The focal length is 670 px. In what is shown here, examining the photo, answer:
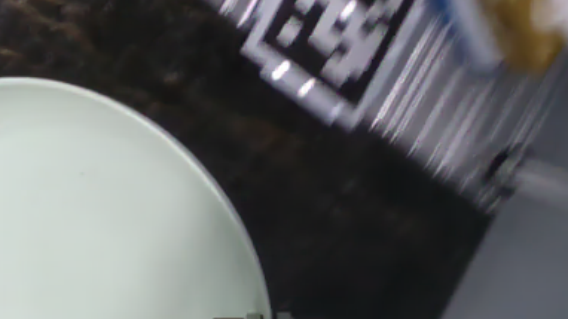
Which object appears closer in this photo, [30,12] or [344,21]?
[30,12]

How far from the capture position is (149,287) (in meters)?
0.21

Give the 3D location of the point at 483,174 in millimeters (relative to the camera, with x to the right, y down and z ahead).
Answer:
(256, 19, 864)

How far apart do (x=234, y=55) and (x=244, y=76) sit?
23 millimetres

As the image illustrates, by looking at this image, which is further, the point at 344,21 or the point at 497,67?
the point at 497,67

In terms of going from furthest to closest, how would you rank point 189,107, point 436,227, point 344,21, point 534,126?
point 534,126 → point 436,227 → point 344,21 → point 189,107

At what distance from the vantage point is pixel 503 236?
105.1cm

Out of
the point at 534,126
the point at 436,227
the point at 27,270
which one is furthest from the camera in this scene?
the point at 534,126

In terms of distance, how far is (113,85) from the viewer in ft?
1.70

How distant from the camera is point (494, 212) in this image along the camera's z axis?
91.1cm

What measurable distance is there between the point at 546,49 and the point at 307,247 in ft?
1.05

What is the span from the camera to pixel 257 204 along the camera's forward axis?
2.122 feet

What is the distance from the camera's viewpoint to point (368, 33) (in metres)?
0.66

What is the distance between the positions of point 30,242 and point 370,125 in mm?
525

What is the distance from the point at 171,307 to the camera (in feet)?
0.67

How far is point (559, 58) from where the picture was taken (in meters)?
0.89

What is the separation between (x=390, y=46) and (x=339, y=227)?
0.660 feet

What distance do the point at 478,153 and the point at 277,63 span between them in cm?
35.7

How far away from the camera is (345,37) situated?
0.64 m

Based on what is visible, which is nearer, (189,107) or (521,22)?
(189,107)

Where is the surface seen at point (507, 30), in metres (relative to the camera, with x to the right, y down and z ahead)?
(0.228, -0.132, 0.683)

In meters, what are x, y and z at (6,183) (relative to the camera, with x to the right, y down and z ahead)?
(-0.087, 0.007, 0.211)

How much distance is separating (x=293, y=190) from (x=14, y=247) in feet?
1.52
